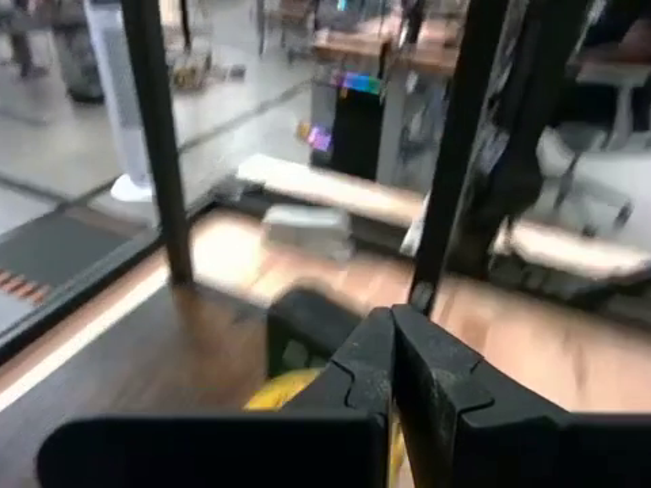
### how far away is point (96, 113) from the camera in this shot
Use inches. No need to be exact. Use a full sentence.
Point (96, 113) sits 118in from the camera.

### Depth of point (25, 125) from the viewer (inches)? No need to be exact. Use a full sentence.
The camera sees point (25, 125) at a depth of 110in.

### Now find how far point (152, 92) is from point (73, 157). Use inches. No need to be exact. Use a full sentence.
A string stretched from point (73, 157) to point (152, 92) would measure 100in.

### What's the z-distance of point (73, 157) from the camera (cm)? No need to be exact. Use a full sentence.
The estimated depth of point (73, 157) from the camera is 246cm.

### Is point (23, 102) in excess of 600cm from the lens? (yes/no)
No

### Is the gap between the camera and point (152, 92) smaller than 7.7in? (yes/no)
No

